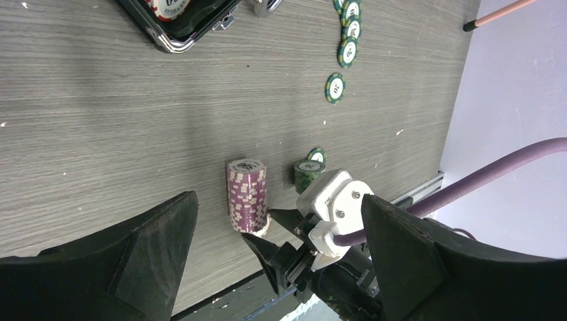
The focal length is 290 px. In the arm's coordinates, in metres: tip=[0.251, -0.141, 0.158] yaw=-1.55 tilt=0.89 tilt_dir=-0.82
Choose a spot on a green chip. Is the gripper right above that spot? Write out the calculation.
Green chip: pixel (335, 87)
Where the gripper would land: (165, 142)
Error right in the image ~ 0.230 m
Error up in the image ~ 0.035 m
Image right, in the arm's axes = (cos(yaw), sin(yaw)) = (cos(-1.55), sin(-1.55)) = (0.021, -1.000)
Image up, in the arm's axes = (-sin(yaw), cos(yaw)) = (1.000, 0.021)
Move = error right * image right + error up * image up = 0.230 * (0.021, -1.000) + 0.035 * (1.000, 0.021) = (0.040, -0.229) m
Goal = tip + move = (0.251, -0.141) + (0.040, -0.229) = (0.291, -0.370) m
Distance to move = sqrt(0.040**2 + (-0.229)**2) = 0.232 m
Lined up (within 0.02 m)? 0.232 >= 0.02, so no
